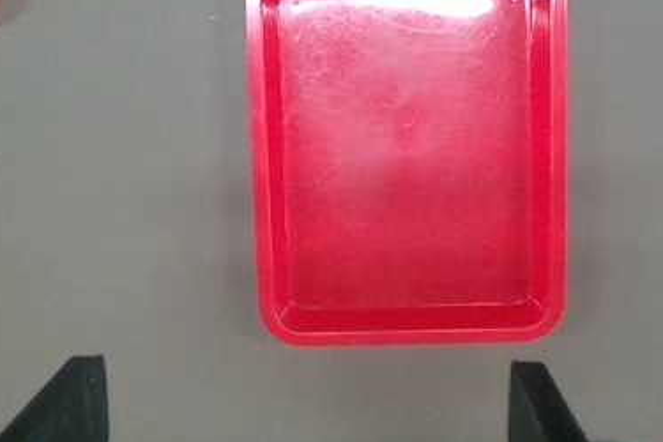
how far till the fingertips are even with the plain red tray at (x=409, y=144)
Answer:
43.8 cm.
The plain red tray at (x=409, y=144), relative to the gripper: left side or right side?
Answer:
Right.
